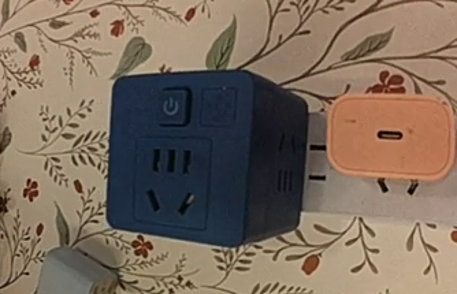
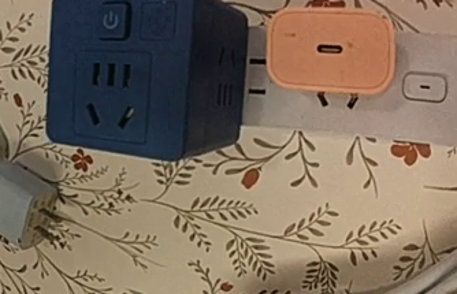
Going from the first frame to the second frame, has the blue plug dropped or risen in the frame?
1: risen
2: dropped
1
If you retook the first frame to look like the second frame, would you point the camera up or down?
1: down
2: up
1
